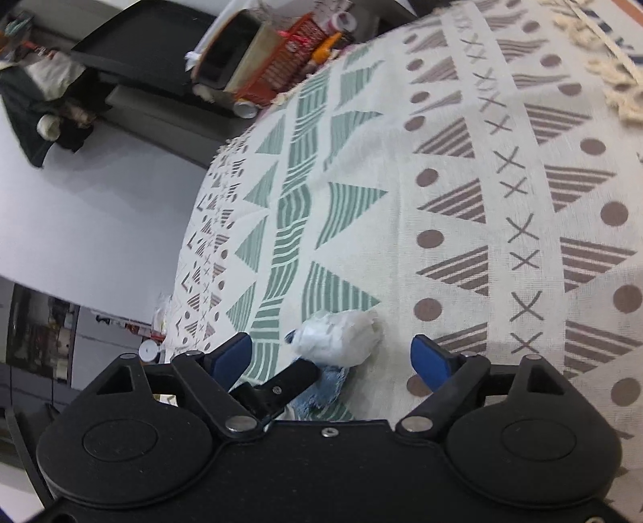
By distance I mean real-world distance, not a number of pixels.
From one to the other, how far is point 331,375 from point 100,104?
141.1 cm

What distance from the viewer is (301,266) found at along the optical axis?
0.886 ft

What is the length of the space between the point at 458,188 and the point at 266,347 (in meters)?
0.21

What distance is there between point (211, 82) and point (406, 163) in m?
0.41

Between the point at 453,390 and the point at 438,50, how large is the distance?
28.1cm

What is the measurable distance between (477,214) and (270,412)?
16.2 cm

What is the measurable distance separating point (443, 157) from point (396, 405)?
0.17 meters

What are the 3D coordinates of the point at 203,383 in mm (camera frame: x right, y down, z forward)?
(-34, 32, 72)

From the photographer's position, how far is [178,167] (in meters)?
1.45

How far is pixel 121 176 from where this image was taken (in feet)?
3.98

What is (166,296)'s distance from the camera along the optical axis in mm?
1238

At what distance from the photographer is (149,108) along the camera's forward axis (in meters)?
0.57

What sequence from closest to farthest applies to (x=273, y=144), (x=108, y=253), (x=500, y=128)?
(x=500, y=128), (x=273, y=144), (x=108, y=253)

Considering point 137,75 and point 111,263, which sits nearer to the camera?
point 137,75

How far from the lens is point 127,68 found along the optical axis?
17.63 inches

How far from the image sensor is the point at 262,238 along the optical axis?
350 millimetres

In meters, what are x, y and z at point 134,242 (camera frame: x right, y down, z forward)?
(-0.967, -0.111, 1.254)

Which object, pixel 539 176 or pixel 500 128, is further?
pixel 500 128

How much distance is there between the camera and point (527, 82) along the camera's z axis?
0.492ft

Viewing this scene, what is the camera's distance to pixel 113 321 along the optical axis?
136.1 centimetres

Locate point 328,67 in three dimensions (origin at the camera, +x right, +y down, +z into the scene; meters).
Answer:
(-0.001, -0.277, 0.357)

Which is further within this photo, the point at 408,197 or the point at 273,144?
the point at 273,144

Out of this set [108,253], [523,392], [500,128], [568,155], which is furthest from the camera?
[108,253]
